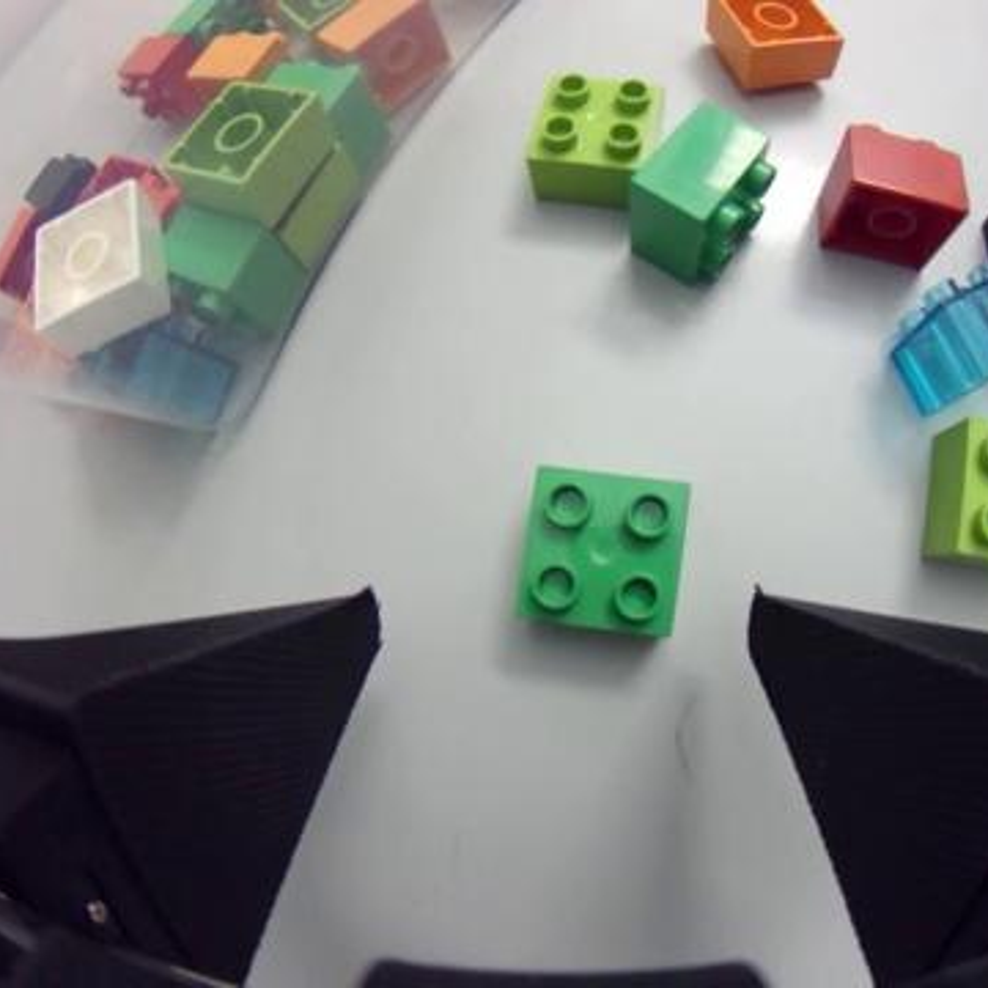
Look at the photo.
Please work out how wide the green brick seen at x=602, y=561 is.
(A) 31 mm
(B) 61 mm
A
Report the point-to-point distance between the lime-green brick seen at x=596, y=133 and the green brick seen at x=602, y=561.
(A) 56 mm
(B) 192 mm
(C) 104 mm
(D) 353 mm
C
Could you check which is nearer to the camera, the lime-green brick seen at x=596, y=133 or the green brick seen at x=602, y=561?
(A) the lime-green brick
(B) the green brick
B
